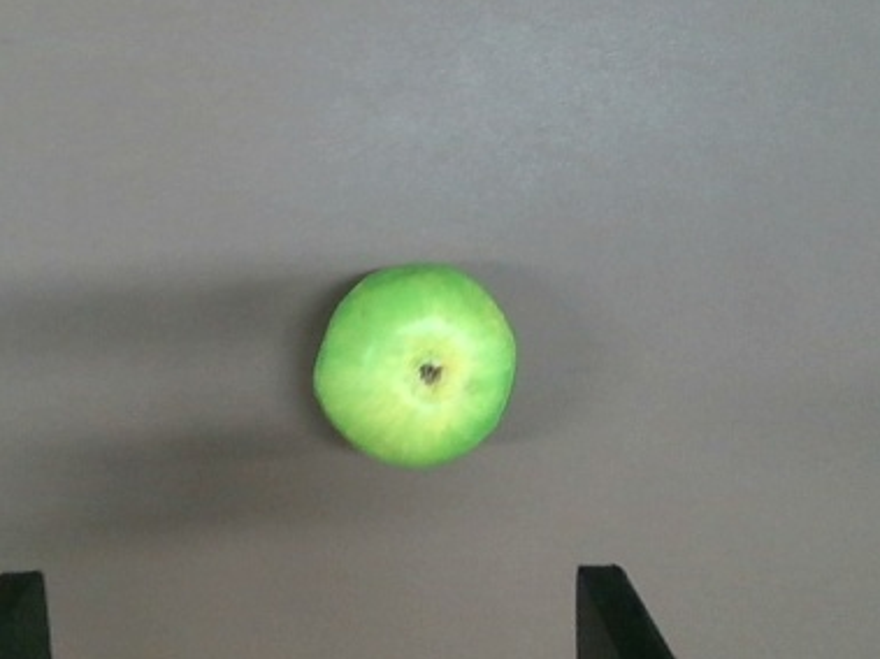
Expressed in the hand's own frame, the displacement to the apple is 2.9 centimeters to the right, 0.0 centimeters up and 17.3 centimeters forward.
